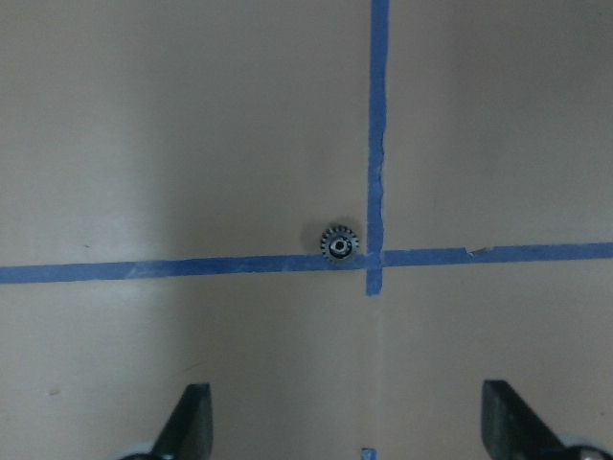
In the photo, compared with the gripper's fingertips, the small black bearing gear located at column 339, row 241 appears higher.
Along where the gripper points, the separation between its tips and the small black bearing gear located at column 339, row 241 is 10.1 centimeters.
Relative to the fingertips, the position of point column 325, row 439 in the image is lower.
